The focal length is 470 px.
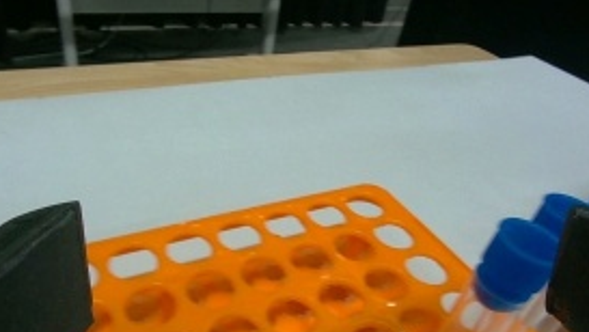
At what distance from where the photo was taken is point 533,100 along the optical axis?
1.714 feet

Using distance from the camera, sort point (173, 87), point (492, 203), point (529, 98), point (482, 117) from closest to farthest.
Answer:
point (492, 203)
point (173, 87)
point (482, 117)
point (529, 98)

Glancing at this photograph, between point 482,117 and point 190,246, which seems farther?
point 482,117

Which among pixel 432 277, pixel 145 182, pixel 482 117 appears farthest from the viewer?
pixel 482 117

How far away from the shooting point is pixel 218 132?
0.359 metres

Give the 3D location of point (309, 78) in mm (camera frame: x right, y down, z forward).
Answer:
(14, -85, 472)

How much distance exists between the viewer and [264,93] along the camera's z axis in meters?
0.425

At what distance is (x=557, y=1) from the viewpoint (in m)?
1.126

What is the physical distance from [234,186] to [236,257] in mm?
123

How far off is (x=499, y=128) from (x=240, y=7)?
5.108 ft

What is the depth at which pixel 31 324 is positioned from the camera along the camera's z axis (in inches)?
2.66

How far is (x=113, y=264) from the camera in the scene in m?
0.179

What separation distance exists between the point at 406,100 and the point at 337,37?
2146mm

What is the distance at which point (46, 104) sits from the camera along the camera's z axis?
1.151 feet

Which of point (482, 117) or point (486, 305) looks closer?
point (486, 305)

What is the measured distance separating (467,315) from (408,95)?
0.373 meters

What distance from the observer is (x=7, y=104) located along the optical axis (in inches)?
13.45

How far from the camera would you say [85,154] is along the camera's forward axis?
308 millimetres

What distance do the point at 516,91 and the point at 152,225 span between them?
0.440 metres

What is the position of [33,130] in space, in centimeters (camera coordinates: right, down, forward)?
(-18.1, -2.5, 31.9)

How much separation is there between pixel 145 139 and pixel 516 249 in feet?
0.920

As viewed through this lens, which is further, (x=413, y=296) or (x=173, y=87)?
(x=173, y=87)

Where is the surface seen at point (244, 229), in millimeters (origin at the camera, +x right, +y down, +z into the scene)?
(-22, 28, 206)
